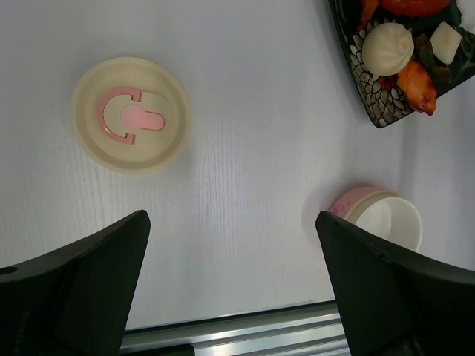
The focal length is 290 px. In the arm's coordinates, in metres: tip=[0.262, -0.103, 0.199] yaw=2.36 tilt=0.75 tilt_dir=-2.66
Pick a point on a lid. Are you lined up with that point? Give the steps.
Lid: at (130, 111)
Spot straight below the gripper: (191, 171)
Offset right in the picture ~ -0.061 m
Offset up in the picture ~ 0.063 m
Picture right, in the arm's axes = (cos(yaw), sin(yaw)) = (cos(2.36), sin(2.36)) = (-0.710, 0.704)
Picture up, in the arm's axes = (-sin(yaw), cos(yaw)) = (-0.704, -0.710)
Move = offset right * picture right + offset up * picture up = -0.061 * (-0.710, 0.704) + 0.063 * (-0.704, -0.710) = (-0.001, -0.088) m
New position = tip + move = (0.262, -0.103) + (-0.001, -0.088) = (0.261, -0.191) m
Distance to move = sqrt((-0.001)**2 + (-0.088)**2) = 0.088 m
Lined up (within 0.02 m)? 0.088 >= 0.02, so no
